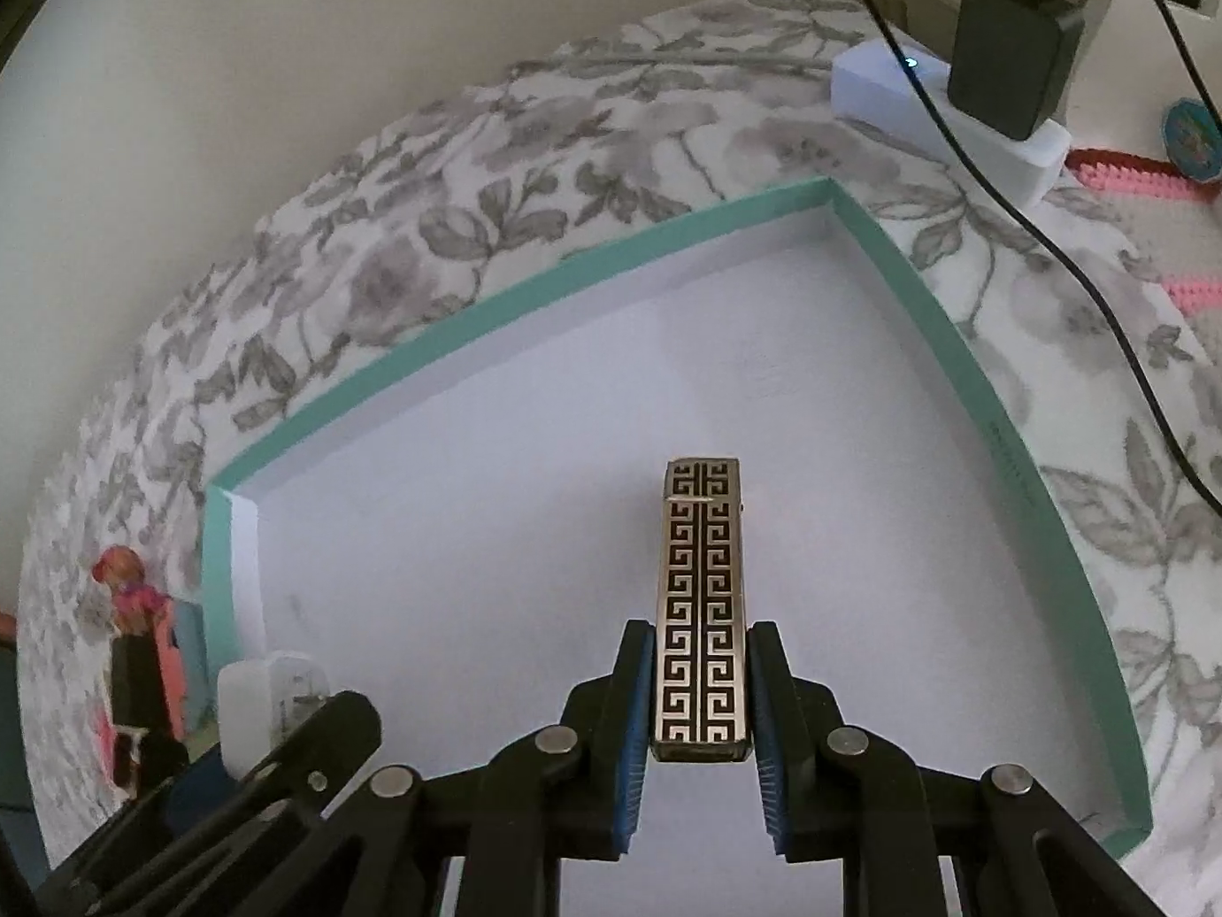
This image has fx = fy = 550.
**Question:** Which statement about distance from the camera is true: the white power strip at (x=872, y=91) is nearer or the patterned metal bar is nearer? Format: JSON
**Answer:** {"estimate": "the patterned metal bar is nearer"}

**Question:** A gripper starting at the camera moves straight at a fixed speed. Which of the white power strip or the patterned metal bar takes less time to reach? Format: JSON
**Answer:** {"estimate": "the patterned metal bar"}

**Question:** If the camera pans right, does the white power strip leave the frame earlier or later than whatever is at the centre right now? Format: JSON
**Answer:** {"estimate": "later"}

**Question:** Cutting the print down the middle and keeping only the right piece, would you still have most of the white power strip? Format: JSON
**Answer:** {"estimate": "yes"}

